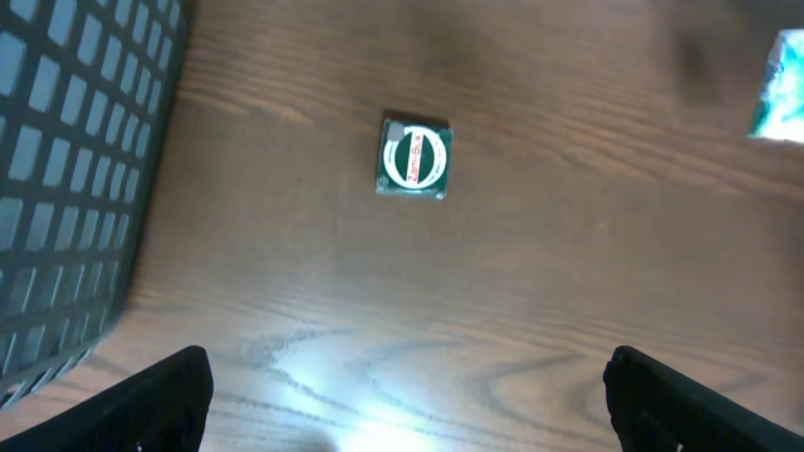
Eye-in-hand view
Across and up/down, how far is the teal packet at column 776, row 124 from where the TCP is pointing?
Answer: right 26.0 centimeters; up 1.2 centimeters
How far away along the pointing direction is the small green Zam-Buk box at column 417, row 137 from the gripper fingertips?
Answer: 29.0 centimeters
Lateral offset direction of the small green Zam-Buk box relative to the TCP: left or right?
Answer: right
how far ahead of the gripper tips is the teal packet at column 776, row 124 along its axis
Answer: 21.5 centimeters
